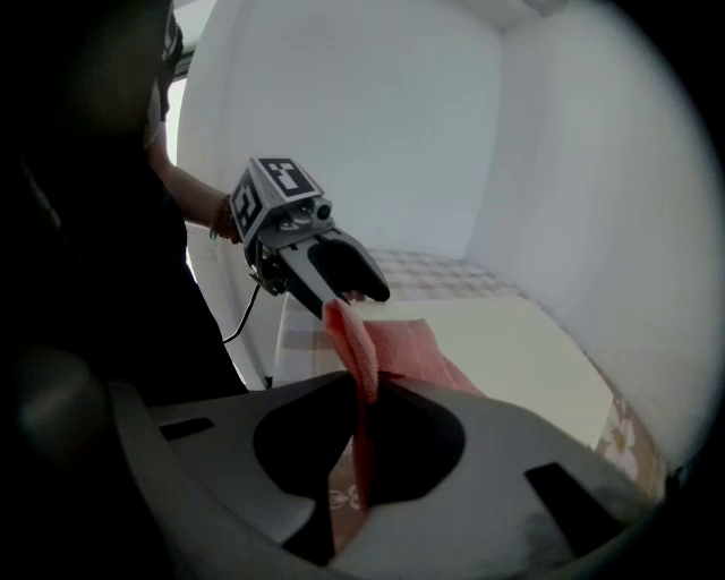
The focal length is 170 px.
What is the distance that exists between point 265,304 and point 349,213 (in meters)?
0.472

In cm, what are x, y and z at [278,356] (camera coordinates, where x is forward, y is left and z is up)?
(18.8, 10.6, -8.8)

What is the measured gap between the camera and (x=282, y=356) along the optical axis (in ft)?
0.620

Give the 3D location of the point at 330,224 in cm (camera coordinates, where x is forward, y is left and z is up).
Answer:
(22.3, 4.6, 8.2)

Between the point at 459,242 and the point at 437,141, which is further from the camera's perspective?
the point at 459,242

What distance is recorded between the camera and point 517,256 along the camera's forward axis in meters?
0.485

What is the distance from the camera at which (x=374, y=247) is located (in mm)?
626

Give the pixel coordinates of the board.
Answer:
(509, 340)

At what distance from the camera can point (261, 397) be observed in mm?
62

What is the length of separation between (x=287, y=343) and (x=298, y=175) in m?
0.215

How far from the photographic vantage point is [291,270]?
0.162m

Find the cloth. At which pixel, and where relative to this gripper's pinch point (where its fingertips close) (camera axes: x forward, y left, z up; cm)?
[359, 344], offset (-0.5, -0.4, 1.6)

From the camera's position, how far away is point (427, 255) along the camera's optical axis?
0.627m

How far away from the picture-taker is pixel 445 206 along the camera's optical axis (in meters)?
0.601

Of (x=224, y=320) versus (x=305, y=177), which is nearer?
(x=305, y=177)

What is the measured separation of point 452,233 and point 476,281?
0.281 meters

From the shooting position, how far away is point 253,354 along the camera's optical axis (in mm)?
731

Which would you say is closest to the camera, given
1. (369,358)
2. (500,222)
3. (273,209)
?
(369,358)

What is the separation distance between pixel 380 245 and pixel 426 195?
10.04 inches
